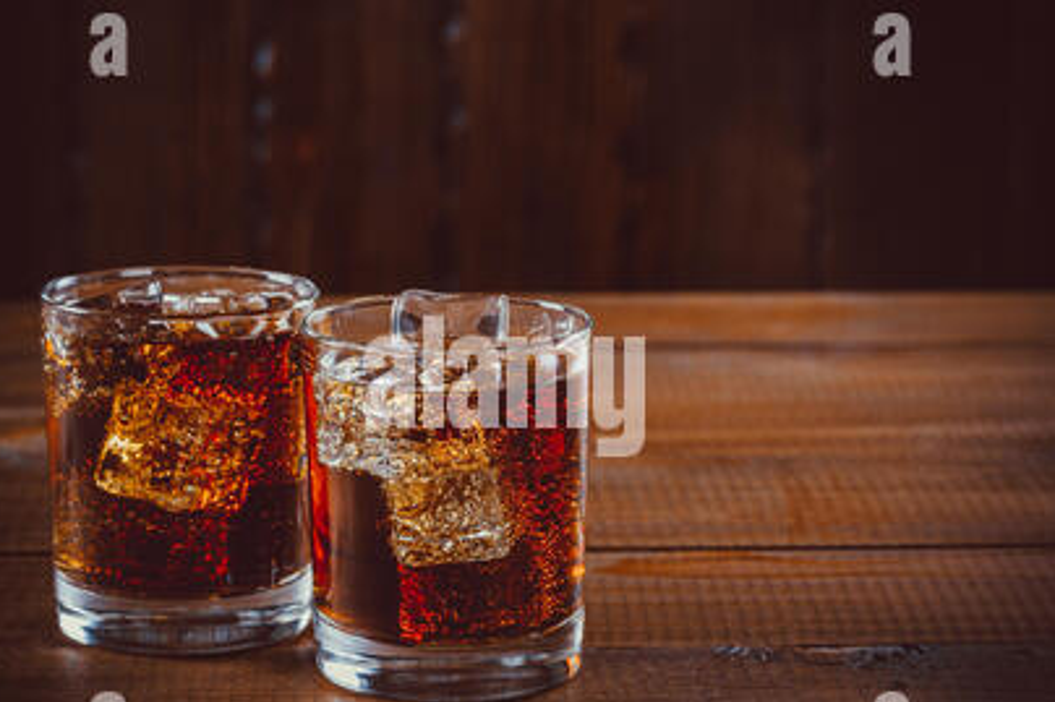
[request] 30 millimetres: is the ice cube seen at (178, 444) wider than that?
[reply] yes
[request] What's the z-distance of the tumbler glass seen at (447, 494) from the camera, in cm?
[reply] The tumbler glass seen at (447, 494) is at a depth of 65.5 centimetres.
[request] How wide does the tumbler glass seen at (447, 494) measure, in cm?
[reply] The width of the tumbler glass seen at (447, 494) is 7.1 centimetres.
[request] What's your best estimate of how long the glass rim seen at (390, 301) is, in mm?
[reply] The estimated length of the glass rim seen at (390, 301) is 80 millimetres.
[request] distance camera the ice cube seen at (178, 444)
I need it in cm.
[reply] Measured from the camera, the ice cube seen at (178, 444) is 68.2 centimetres away.
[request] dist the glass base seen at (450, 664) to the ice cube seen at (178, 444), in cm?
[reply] From the glass base seen at (450, 664) to the ice cube seen at (178, 444) it is 10.0 centimetres.
